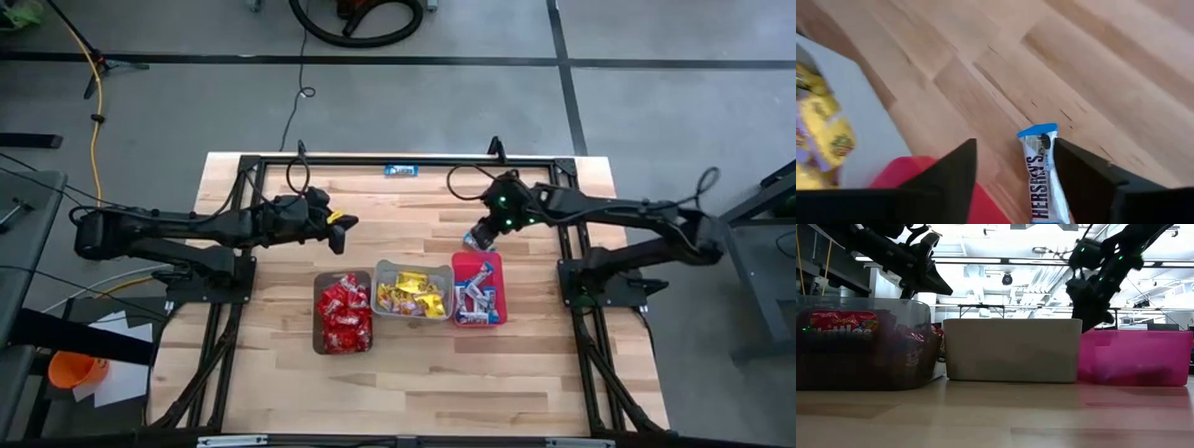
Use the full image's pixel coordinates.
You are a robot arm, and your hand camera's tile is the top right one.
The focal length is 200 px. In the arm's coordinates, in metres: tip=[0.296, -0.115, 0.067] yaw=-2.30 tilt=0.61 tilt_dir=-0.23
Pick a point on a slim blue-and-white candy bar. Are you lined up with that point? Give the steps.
Slim blue-and-white candy bar: at (1040, 181)
Spot straight below the gripper: (1034, 145)
Error right in the picture ≈ 0.003 m
Error up in the picture ≈ -0.028 m
Picture right, in the arm's axes = (cos(yaw), sin(yaw)) = (cos(-2.30), sin(-2.30)) = (-0.666, -0.746)
Picture up, in the arm's axes = (-sin(yaw), cos(yaw)) = (0.746, -0.666)
Move = error right × picture right + error up × picture up = 0.003 × (-0.666, -0.746) + (-0.028) × (0.746, -0.666) = (-0.023, 0.016) m
Goal = tip + move = (0.296, -0.115) + (-0.023, 0.016) = (0.273, -0.099) m
Distance to move = √((-0.023)² + 0.016²) = 0.028 m
Lined up (within 0.02 m)? 0.028 ≥ 0.02, so no
